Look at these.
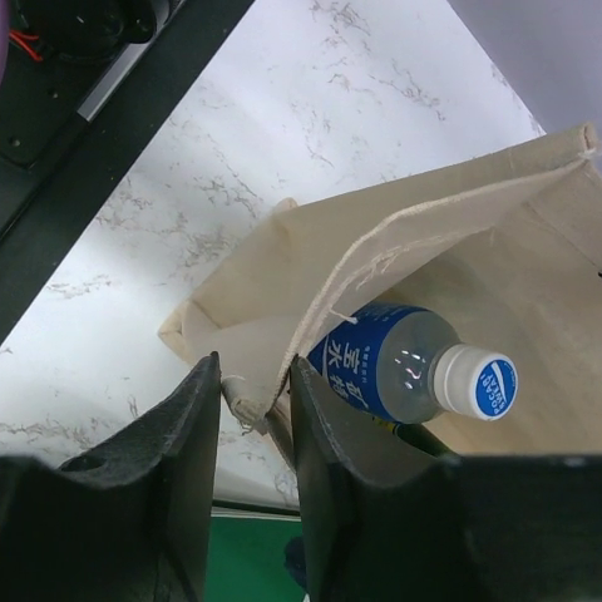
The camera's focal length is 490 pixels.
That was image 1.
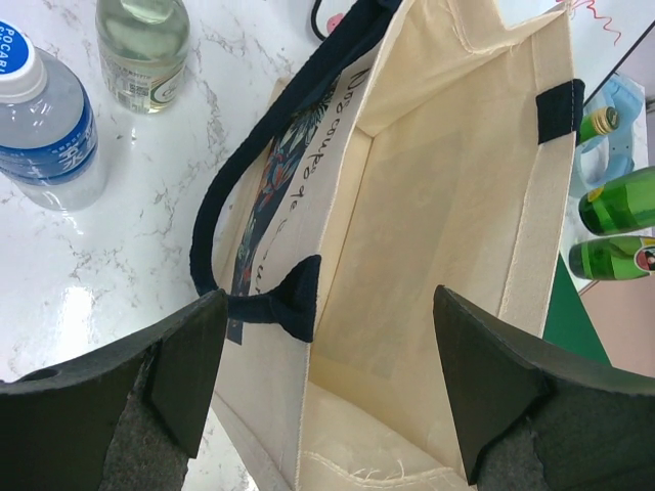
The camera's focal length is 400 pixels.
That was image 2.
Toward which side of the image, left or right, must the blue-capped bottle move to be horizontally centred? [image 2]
Right.
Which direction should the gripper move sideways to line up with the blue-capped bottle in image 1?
Right.
